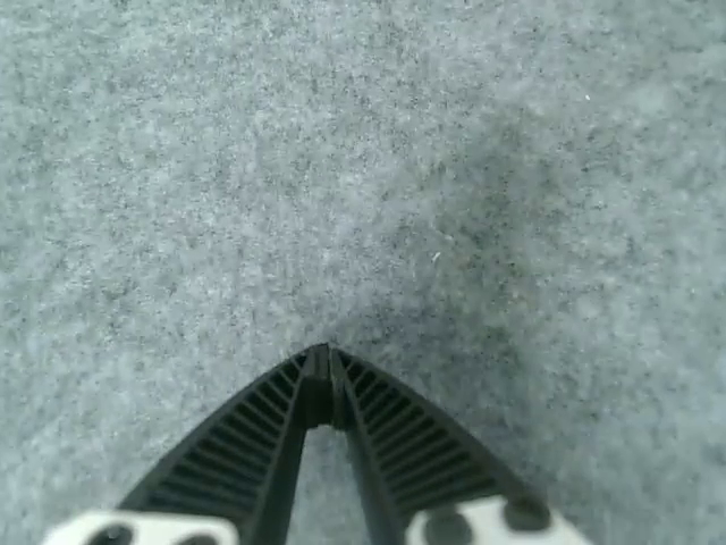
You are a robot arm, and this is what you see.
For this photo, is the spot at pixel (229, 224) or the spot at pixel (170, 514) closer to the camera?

The spot at pixel (170, 514)

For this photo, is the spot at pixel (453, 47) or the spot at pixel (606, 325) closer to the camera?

The spot at pixel (606, 325)

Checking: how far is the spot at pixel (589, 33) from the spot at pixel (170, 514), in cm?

20.5 cm

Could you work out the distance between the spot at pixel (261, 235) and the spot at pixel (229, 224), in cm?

1.2 cm

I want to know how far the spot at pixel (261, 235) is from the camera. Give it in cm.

17.2 cm

